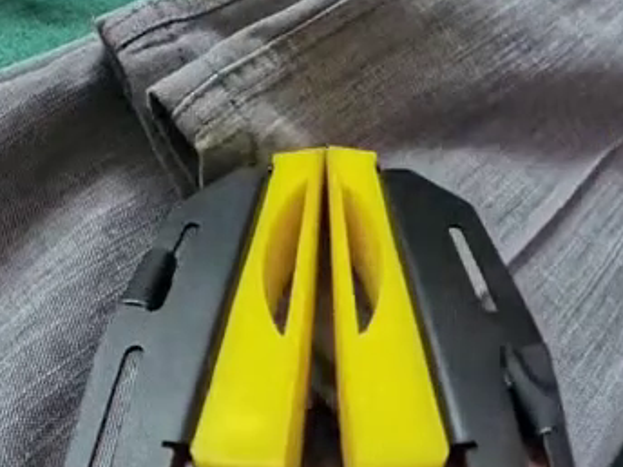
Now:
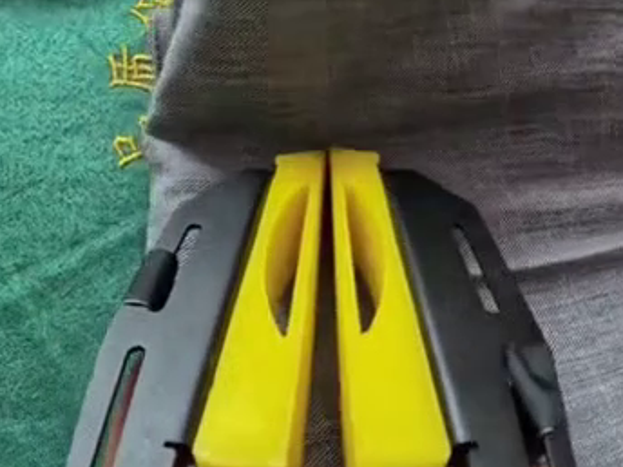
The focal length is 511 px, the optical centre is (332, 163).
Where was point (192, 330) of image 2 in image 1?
moved
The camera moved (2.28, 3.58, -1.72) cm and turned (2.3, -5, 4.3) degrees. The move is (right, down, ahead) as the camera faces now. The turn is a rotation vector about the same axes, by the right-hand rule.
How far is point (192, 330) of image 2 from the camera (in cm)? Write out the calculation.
Same point in image 1: it moved, so can't triangulate
Estimated depth ≈ 7.8 cm
